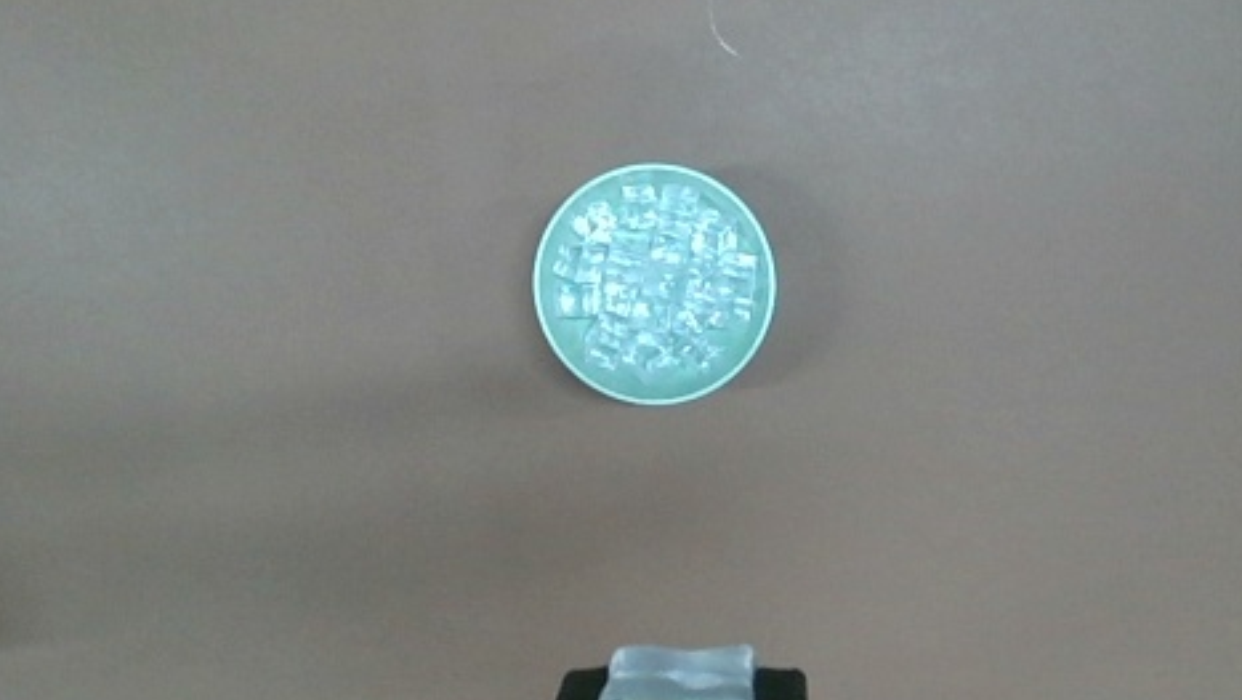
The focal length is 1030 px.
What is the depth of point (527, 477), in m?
0.64
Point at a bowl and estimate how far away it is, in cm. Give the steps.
Position in the image: (652, 283)
Edges: (567, 198), (740, 371)
Size in the image = √((740 − 567)² + (371 − 198)²) = 245 px
Physical size ≈ 13.6 cm
Depth = focal length × physical size ÷ size in the image = 1030 × 13.6 ÷ 245 = 57.2 cm
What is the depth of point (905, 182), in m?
0.61
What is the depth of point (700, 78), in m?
0.60
